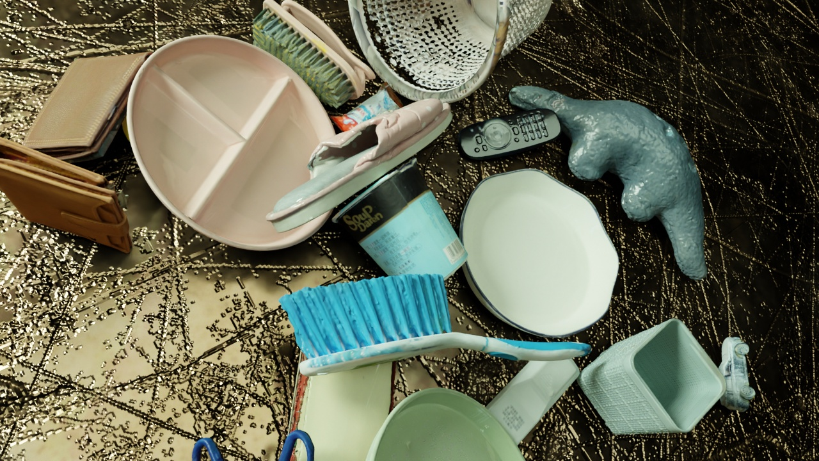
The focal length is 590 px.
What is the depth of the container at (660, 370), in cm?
63.6
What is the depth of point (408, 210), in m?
0.566
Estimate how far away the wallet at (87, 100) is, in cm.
56.5
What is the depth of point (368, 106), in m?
0.691
